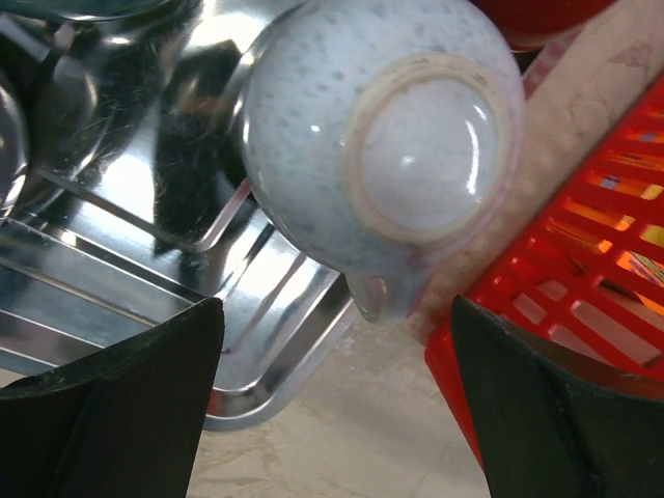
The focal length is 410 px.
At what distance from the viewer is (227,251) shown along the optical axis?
0.654 ft

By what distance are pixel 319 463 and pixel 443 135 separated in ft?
0.813

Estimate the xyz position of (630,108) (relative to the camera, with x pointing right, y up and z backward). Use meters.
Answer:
(0.167, 0.085, -0.233)

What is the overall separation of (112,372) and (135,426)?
14 millimetres

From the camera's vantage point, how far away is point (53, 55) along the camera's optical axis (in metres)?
0.150

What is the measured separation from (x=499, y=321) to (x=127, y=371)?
0.093 meters

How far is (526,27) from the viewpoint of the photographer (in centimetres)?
13.9

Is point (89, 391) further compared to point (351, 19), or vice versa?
point (351, 19)

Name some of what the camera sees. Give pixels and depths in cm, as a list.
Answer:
- white mug (384,156): 10.7 cm

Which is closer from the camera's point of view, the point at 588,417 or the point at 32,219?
the point at 588,417

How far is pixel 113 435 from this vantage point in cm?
7.6

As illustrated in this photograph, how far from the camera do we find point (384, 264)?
12.8 cm

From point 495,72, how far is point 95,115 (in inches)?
5.88

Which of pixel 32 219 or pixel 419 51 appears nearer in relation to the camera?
pixel 419 51

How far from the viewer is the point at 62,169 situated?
0.165 metres

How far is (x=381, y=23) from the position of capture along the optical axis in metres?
0.103

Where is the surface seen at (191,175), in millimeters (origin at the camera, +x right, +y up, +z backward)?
(-66, 35, -181)

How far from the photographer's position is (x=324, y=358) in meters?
0.237
